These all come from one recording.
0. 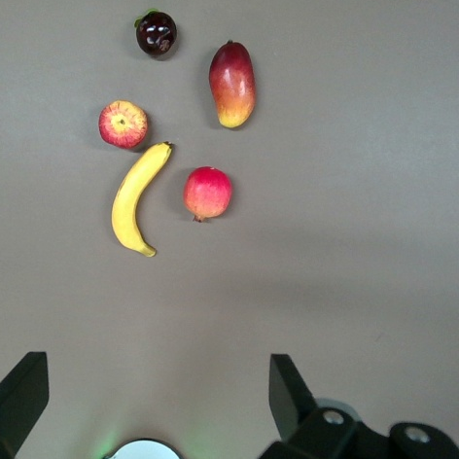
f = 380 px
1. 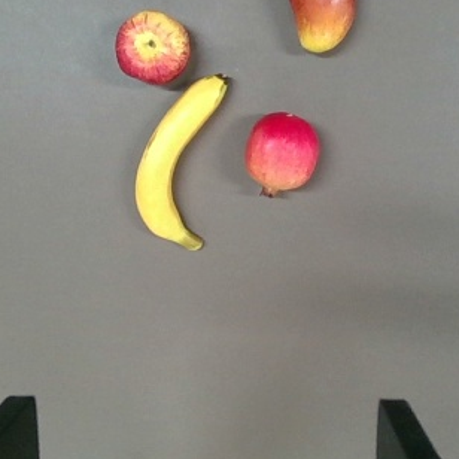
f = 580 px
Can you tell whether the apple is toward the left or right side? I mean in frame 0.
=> Left.
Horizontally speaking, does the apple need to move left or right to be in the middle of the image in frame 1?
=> Right.
